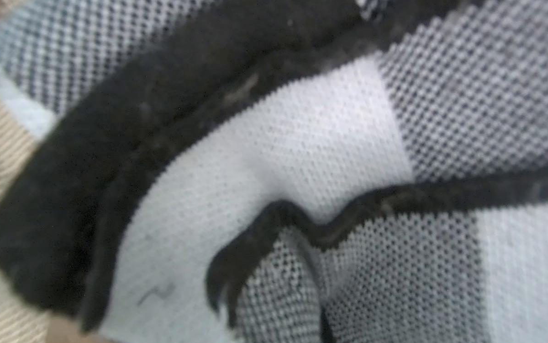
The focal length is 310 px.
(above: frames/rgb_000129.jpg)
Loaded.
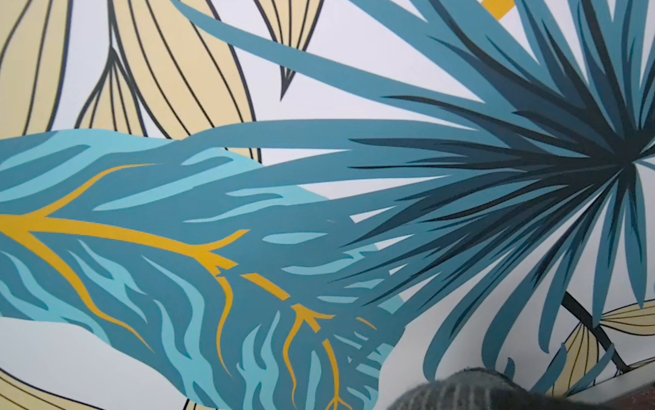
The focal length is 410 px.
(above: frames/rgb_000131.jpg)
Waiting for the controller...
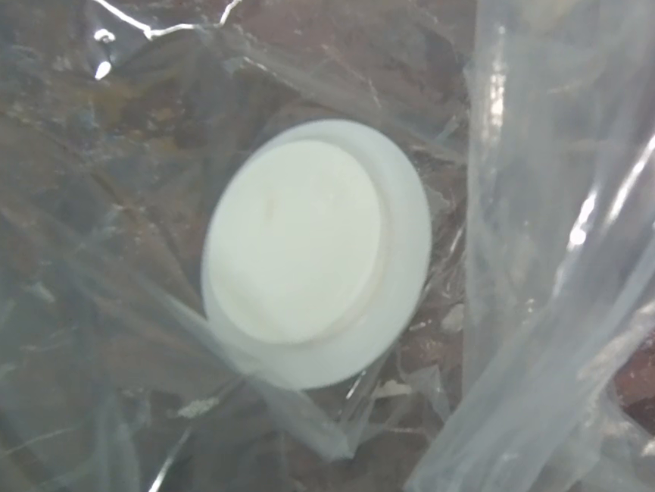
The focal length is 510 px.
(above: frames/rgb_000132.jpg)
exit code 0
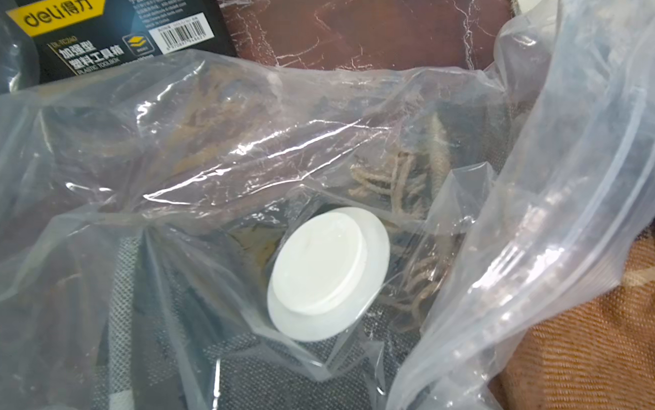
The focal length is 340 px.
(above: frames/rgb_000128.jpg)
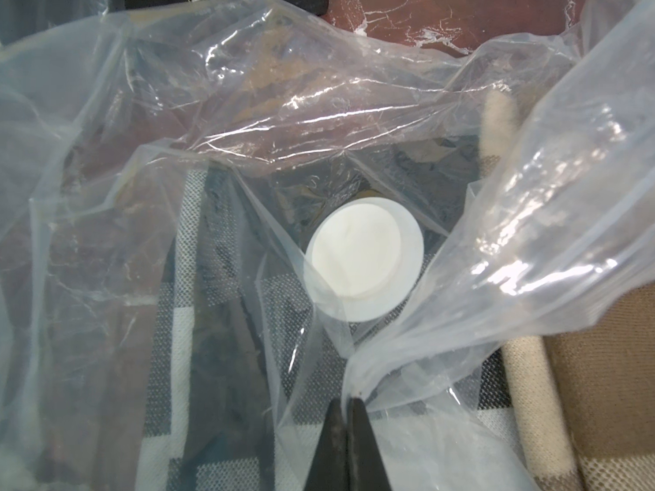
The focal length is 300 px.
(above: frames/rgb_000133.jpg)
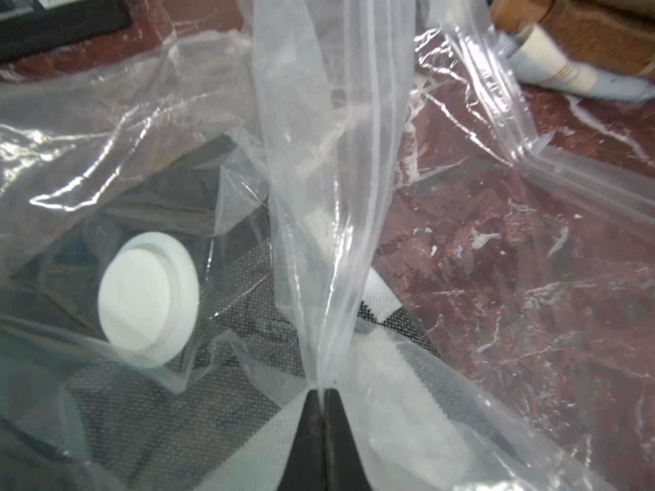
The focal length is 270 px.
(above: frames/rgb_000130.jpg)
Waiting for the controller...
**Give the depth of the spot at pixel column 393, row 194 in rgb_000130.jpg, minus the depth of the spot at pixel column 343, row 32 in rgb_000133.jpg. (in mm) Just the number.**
-38

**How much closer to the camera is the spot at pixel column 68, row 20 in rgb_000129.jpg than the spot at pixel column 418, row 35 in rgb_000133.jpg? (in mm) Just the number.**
193

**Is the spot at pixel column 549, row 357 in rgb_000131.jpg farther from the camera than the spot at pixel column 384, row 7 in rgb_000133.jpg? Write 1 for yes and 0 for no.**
1

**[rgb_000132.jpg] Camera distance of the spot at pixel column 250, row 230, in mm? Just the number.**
153

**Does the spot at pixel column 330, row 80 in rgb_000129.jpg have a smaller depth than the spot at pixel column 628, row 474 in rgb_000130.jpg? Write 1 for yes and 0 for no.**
1

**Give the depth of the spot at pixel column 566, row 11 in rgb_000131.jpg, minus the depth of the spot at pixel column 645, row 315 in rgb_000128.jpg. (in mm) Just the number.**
127

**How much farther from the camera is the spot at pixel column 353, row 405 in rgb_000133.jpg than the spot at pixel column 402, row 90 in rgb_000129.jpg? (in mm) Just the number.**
28

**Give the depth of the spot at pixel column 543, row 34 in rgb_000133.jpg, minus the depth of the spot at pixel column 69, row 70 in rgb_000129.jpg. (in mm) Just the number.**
174

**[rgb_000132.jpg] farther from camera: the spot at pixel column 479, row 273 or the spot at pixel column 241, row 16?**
spot at pixel column 241, row 16

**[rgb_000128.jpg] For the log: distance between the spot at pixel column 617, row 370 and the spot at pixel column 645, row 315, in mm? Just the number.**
28

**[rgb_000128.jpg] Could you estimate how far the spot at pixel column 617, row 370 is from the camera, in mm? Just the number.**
125

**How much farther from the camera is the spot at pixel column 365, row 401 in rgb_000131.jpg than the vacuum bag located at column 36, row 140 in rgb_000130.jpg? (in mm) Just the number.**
213

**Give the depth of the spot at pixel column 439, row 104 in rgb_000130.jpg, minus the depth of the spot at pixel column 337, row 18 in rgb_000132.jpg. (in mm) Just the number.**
74

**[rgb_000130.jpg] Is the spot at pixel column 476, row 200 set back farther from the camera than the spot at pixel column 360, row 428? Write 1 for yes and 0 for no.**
1

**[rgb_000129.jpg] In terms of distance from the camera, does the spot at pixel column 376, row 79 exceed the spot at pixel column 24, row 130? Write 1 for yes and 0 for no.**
0

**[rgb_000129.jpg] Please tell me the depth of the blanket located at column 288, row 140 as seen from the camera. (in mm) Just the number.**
68

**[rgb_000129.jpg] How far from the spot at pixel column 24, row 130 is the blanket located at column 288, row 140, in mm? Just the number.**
70

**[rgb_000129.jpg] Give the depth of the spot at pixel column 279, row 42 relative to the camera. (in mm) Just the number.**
59

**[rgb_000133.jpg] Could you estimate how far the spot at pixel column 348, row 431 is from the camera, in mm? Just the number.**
78

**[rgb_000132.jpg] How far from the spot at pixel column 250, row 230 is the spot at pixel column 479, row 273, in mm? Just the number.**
65

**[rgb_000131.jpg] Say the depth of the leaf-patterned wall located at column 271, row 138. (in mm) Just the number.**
288

